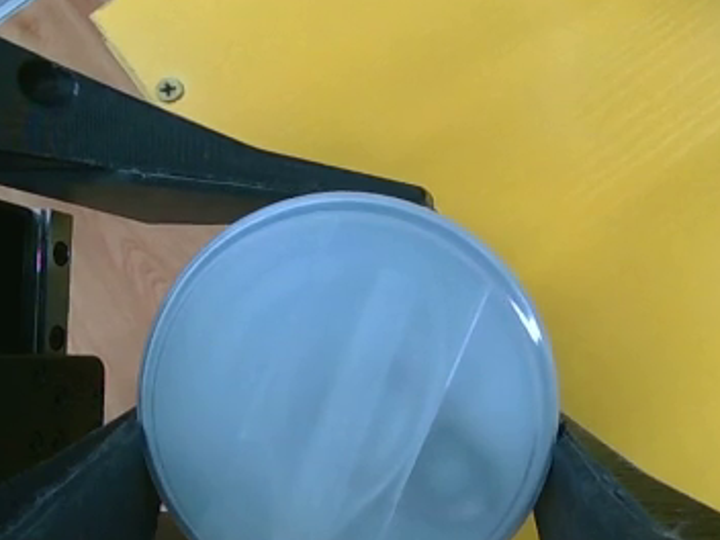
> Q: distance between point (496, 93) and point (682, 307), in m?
Straight line: 0.078 m.
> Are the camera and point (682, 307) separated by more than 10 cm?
Yes.
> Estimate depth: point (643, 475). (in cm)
Point (643, 475) sits about 10.5 cm away.
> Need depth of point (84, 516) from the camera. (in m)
It's 0.110 m away.
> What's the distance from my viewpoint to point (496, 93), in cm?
It's 22.6 cm away.
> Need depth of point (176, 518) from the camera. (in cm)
Looks like 12.8 cm.
